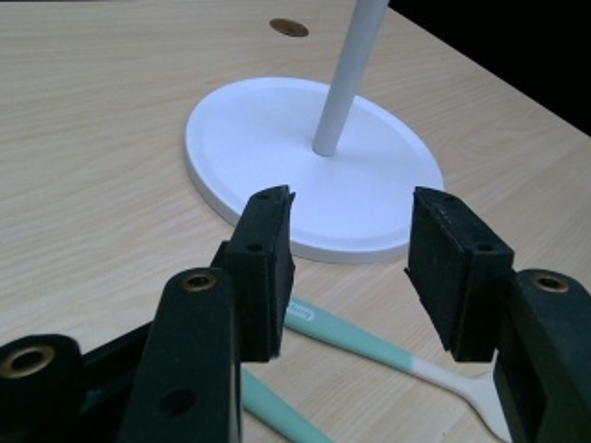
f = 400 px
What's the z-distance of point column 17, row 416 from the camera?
Approx. 5.3 cm.
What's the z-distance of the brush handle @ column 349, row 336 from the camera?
Approx. 21.9 cm.
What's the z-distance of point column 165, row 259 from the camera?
Approx. 23.5 cm.
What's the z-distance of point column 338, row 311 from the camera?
Approx. 23.6 cm.
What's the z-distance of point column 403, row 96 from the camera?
Approx. 44.3 cm.
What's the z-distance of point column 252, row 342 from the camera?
Approx. 8.4 cm.
